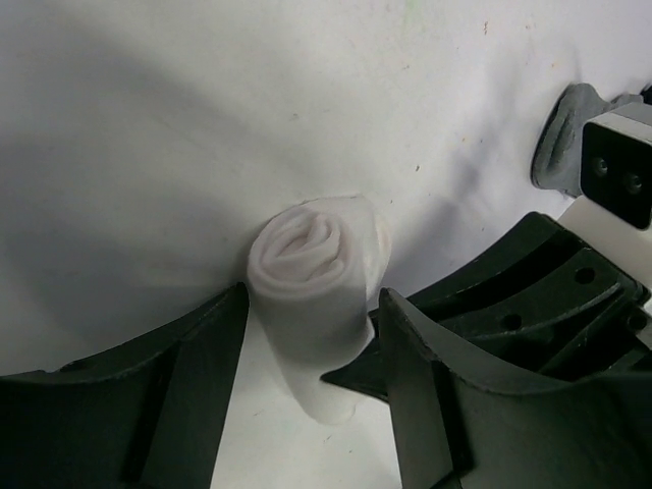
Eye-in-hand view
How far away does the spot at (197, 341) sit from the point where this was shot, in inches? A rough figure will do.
4 inches
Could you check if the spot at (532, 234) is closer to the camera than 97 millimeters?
no
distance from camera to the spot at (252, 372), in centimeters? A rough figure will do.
18 centimeters
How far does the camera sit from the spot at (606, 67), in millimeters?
344 millimeters
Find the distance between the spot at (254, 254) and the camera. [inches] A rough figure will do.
6 inches
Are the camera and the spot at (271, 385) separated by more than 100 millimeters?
yes
